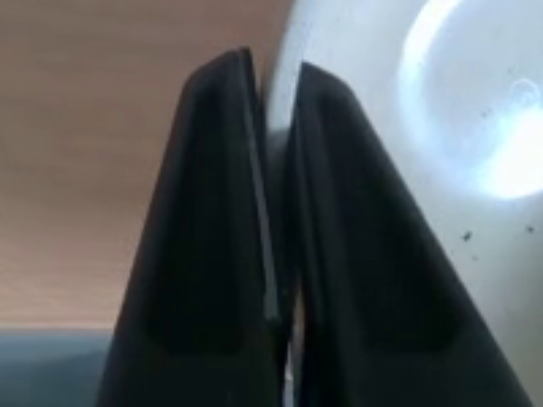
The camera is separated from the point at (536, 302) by 17.4 centimeters.
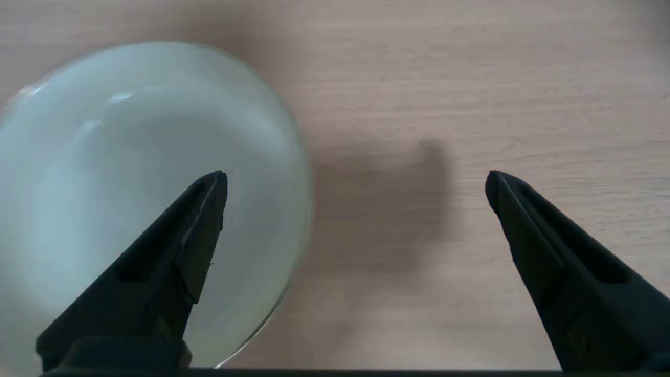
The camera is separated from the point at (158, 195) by 16.1 centimeters.
